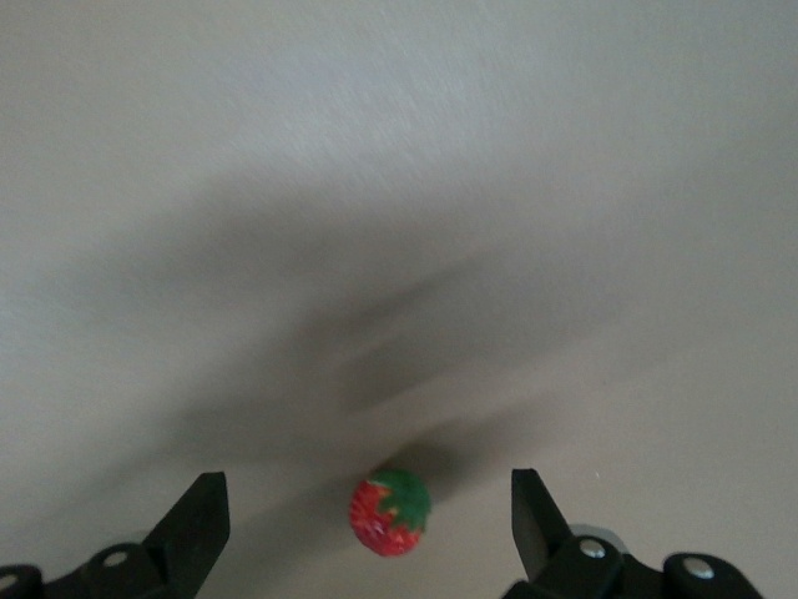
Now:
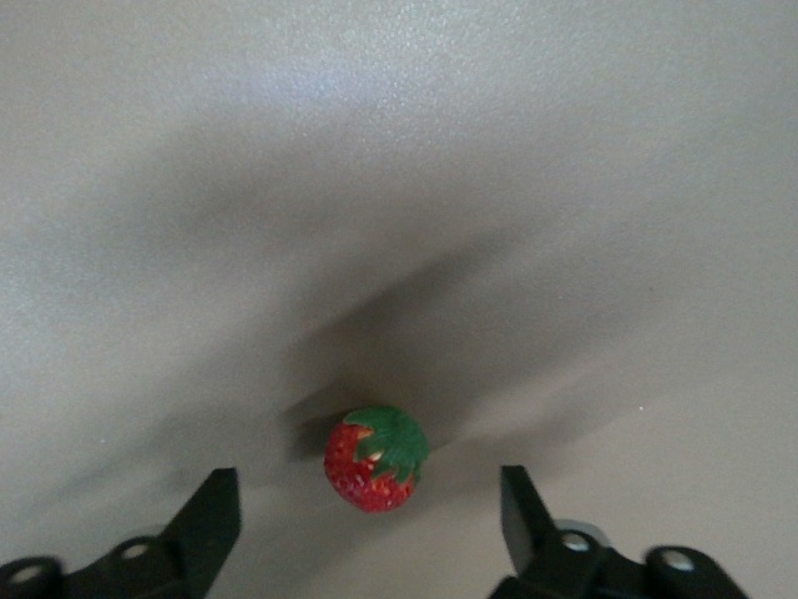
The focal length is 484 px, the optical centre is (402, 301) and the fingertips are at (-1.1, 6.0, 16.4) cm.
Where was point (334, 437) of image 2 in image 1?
[359, 494]
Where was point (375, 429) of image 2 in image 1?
[392, 489]
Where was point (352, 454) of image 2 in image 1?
[373, 508]
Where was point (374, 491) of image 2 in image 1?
[390, 538]
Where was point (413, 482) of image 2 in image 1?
[420, 531]
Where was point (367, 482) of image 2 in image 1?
[385, 531]
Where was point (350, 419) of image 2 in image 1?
[372, 480]
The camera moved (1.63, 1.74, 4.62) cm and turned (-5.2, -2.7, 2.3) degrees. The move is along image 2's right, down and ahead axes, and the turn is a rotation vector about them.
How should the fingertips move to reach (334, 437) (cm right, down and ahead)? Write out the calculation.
Same point in image 1: (359, 494)
Lens distortion: small
Without the rotation = (359, 494) rotated by (5.2, 2.7, -2.3) degrees = (390, 445)
Parallax in x = 390 - 334 = 56 px
Pixels from centre = 390 - 402 = -12 px
Depth = (focal length * move right - pixels from centre * move ahead) / parallax = (484 * 1.63 - (-12) * 4.62) / 56 = (788.92 - (-55.44)) / 56 = 844.36 / 56 = 15.1 cm
Right of the camera = (x - centre x) * depth / focal length = (334 - 402) * 15.1 / 484 = -2.1 cm
Down from the camera = (y - centre y) * depth / focal length = (437 - 301) * 15.1 / 484 = 4.2 cm
From the fingertips = (right, down, depth) - fingertips = (-2.1, 4.2, 15.1) - (-1.1, 6.0, 16.4) = (-1.0, -1.8, -1.3) cm
Is that point where the fingertips would close? no
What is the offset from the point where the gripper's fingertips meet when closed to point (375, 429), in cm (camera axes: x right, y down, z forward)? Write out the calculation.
Same point in image 1: (392, 489)
Lens distortion: small
Without the rotation = (392, 489) rotated by (5.2, 2.7, -2.3) degrees = (421, 440)
Parallax in x = 421 - 375 = 46 px
Pixels from centre = 421 - 402 = 19 px
Depth = (focal length * move right - pixels from centre * move ahead) / parallax = (484 * 1.63 - 19 * 4.62) / 46 = (788.92 - 87.78) / 46 = 701.14 / 46 = 15.2 cm
Right of the camera = (x - centre x) * depth / focal length = (375 - 402) * 15.2 / 484 = -0.8 cm
Down from the camera = (y - centre y) * depth / focal length = (429 - 301) * 15.2 / 484 = 4.0 cm
From the fingertips = (right, down, depth) - fingertips = (-0.8, 4.0, 15.2) - (-1.1, 6.0, 16.4) = (0.3, -2.0, -1.2) cm
Is that point where the fingertips would close? no
